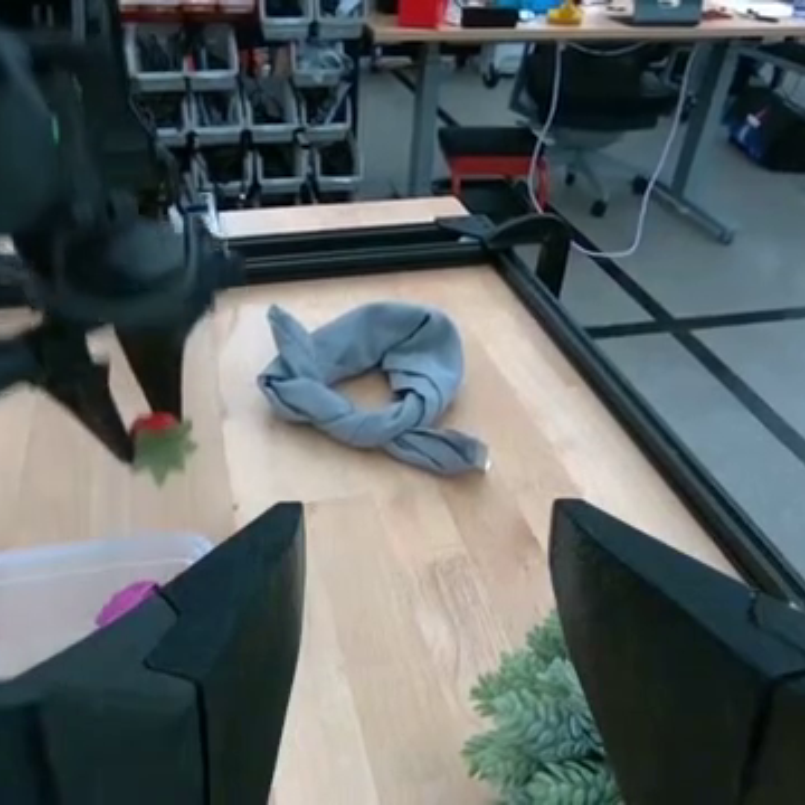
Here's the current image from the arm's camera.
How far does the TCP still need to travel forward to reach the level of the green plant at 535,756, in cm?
Approximately 9.1 centimetres.
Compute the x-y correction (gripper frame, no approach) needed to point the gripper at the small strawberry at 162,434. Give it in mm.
Go 125 millimetres left and 107 millimetres down.
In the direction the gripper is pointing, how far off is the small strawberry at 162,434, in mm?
291 millimetres forward.
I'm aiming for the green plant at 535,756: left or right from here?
I'd say right.
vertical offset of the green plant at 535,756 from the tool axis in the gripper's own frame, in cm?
Shift 14.1 centimetres down.
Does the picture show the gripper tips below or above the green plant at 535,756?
In the picture, the gripper tips are above the green plant at 535,756.
